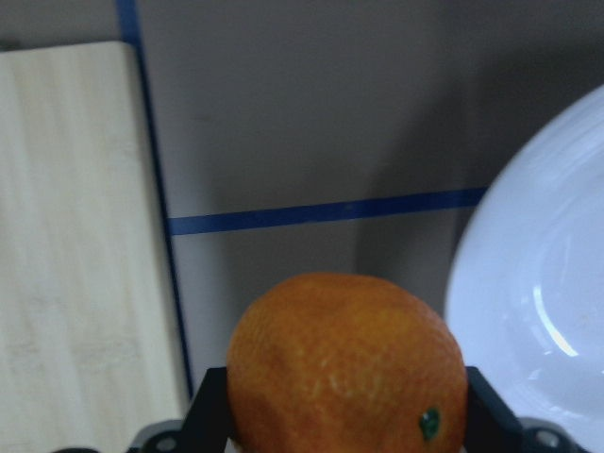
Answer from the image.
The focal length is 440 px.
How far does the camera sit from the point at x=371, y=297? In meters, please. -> Depth: 0.130 m.
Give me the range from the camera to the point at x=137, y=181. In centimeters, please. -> I'd estimate 22.8 cm.
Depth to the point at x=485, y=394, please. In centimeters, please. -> Approximately 12.9 cm.
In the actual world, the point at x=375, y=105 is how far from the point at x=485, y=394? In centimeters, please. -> Around 14.1 cm, point to point.
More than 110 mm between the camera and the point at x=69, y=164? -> Yep
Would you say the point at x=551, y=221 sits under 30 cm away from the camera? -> Yep
